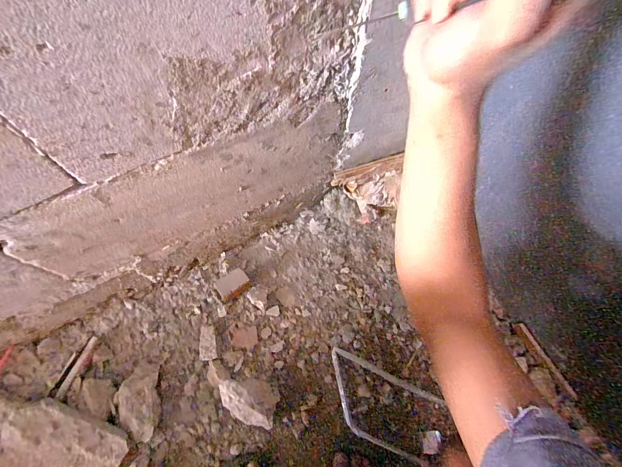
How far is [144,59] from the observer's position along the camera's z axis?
257mm

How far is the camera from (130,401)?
21.30 inches

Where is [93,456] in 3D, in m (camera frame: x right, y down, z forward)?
(-0.353, 0.362, 0.499)

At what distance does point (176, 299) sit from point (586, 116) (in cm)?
73.2

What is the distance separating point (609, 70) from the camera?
327 mm

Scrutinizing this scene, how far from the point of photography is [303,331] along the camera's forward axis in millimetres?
651

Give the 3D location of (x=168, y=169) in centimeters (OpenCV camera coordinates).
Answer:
(-17.4, -7.8, 37.5)

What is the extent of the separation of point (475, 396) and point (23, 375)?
741 millimetres

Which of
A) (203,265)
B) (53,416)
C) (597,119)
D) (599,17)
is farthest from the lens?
(203,265)

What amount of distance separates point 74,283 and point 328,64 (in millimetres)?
495

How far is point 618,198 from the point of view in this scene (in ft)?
1.228

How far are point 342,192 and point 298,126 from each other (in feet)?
0.952

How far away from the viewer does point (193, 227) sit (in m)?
0.517

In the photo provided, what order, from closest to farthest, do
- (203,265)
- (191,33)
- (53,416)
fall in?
(191,33), (53,416), (203,265)

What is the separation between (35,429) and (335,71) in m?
0.701

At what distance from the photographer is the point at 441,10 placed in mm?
170

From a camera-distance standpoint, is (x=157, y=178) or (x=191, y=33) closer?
(x=191, y=33)

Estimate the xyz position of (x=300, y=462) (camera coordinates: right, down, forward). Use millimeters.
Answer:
(-20, 415, 556)

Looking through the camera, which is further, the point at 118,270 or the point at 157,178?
the point at 118,270

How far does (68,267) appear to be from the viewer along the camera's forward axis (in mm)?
445

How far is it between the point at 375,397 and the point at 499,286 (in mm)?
342

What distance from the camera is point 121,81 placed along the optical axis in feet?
0.862
